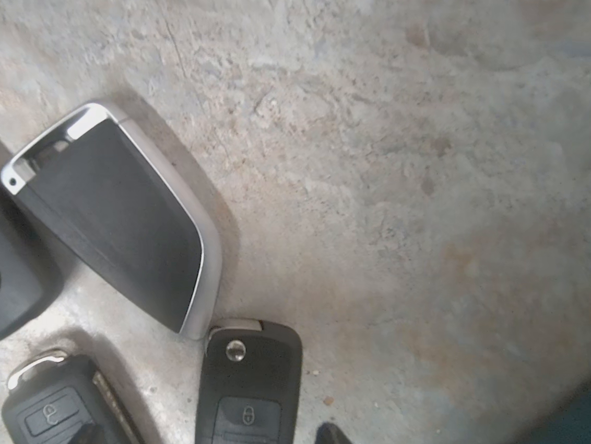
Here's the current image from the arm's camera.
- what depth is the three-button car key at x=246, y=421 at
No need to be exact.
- ~0.12 metres
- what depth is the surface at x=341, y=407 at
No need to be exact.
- ~0.15 metres
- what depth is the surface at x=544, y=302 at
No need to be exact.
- ~0.17 metres
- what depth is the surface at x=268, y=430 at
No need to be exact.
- ~0.12 metres
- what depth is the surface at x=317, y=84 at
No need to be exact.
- ~0.13 metres
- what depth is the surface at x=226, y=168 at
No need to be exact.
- ~0.12 metres
